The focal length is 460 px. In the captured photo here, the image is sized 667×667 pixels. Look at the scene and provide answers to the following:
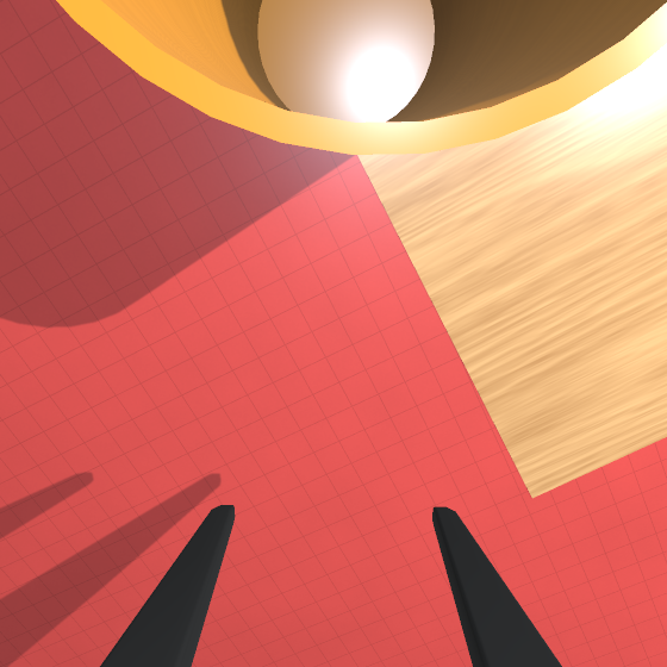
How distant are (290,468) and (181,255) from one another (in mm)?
91

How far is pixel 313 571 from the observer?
0.641ft

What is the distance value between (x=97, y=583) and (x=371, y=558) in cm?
11.8

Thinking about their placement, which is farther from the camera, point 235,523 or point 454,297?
point 235,523

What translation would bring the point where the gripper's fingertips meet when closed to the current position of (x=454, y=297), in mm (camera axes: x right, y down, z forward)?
(43, -49, 69)

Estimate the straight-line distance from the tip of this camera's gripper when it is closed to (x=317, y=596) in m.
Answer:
0.13

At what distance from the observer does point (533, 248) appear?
0.516ft

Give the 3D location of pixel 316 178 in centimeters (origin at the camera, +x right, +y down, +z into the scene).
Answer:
(-0.6, -5.1, 15.0)

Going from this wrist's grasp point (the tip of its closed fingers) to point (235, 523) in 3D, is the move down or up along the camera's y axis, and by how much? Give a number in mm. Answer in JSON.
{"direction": "down", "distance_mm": 42}

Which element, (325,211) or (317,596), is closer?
(325,211)

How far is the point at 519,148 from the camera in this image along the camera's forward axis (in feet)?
0.49

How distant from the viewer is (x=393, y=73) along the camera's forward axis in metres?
0.14

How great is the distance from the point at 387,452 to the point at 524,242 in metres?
0.09

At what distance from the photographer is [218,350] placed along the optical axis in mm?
167

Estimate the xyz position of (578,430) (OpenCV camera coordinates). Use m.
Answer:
(0.095, 0.038, 0.177)

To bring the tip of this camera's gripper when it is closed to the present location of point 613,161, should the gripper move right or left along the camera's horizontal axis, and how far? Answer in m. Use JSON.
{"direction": "right", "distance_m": 0.092}

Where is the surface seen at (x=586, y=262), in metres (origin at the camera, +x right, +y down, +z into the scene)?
(0.088, -0.025, 0.159)

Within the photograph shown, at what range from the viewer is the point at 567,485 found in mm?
185

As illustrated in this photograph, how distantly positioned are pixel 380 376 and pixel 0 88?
155 millimetres

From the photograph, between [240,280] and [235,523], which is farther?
[235,523]

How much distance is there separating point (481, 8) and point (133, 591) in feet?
0.79

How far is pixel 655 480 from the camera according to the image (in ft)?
0.60

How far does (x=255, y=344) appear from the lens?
0.546 feet

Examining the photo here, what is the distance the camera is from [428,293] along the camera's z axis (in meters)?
0.16

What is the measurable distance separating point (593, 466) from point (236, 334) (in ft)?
0.49
